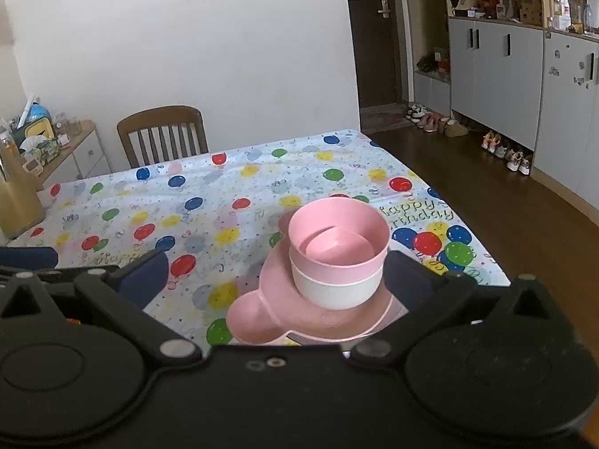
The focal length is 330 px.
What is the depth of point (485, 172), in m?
1.98
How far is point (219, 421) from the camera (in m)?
0.04
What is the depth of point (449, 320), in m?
0.07
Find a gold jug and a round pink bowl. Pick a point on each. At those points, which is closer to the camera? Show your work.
Gold jug: pixel (10, 190), depth ≈ 61.3 cm
Round pink bowl: pixel (337, 237), depth ≈ 39.2 cm
Compare the depths: 39.2 < 61.3
Closer to the camera: round pink bowl
